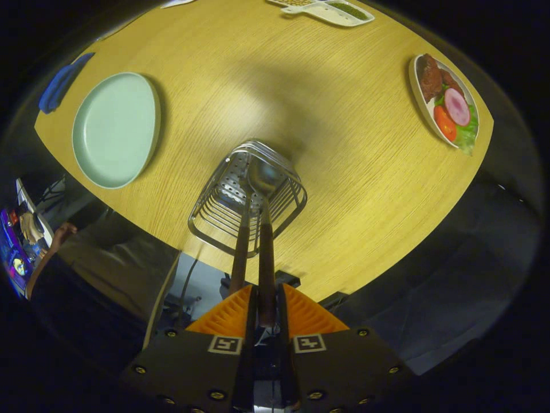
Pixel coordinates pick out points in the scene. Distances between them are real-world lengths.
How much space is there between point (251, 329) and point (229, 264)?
274 millimetres

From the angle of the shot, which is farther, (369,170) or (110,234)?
(110,234)

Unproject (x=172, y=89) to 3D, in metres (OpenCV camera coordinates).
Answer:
(-0.134, -0.182, 0.174)

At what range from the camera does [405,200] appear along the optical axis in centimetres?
26.5

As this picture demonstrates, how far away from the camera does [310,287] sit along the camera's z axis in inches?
14.80

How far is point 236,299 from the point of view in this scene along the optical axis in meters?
0.107

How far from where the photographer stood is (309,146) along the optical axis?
0.226 metres

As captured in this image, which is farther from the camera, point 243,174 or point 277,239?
point 277,239

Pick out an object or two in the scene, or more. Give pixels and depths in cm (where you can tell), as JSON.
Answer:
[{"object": "wire cutlery holder", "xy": [219, 220]}, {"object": "spoon", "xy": [263, 175], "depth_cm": 24.1}, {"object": "pale green plate", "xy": [113, 129]}, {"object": "white divided tray", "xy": [325, 11]}, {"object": "wooden table", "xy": [345, 189], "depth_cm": 25.7}, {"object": "slotted spatula", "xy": [240, 252]}]

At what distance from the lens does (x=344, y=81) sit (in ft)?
0.579

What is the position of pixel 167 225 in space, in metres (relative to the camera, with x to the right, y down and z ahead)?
(-0.186, 0.037, 0.288)

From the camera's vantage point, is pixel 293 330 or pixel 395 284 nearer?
pixel 293 330

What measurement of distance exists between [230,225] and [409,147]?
31.5cm

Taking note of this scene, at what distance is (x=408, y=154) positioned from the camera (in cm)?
22.4

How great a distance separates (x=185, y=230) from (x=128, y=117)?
23.8 cm

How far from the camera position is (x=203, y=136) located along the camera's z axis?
0.709 ft

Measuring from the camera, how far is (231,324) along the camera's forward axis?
0.258 feet

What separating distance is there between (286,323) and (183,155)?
0.815 feet
